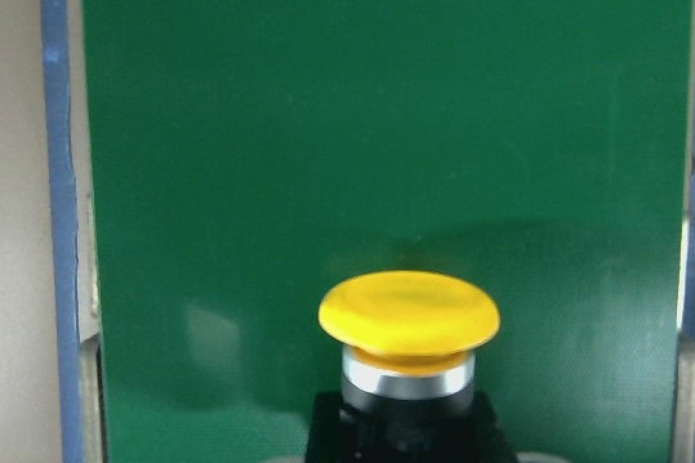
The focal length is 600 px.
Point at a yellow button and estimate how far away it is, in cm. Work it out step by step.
Pixel: (405, 314)
Edges: (319, 314), (498, 314)
Size in pixels = 498 - 319 = 179 px
Real size: about 4.2 cm
Distance from the camera = focal length * real size / size in pixels = 600 * 4.2 / 179 = 14.1 cm
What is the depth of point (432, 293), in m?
0.143
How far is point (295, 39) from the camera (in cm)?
15.3
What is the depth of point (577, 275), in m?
0.156
